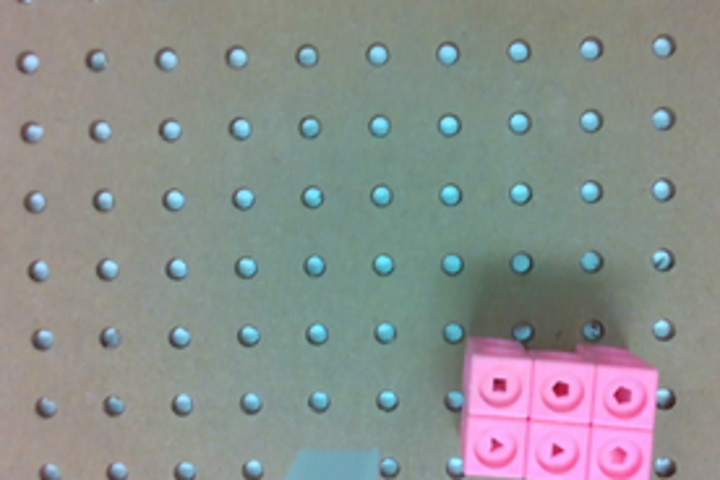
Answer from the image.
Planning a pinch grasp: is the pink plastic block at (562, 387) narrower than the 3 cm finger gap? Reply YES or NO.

YES

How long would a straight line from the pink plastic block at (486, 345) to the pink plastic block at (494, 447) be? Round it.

3 cm

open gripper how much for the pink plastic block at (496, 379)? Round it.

2 cm

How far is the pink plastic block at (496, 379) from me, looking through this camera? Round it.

26 cm

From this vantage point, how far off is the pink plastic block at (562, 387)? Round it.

26 cm

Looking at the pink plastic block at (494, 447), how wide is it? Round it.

2 cm

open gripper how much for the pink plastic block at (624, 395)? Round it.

2 cm

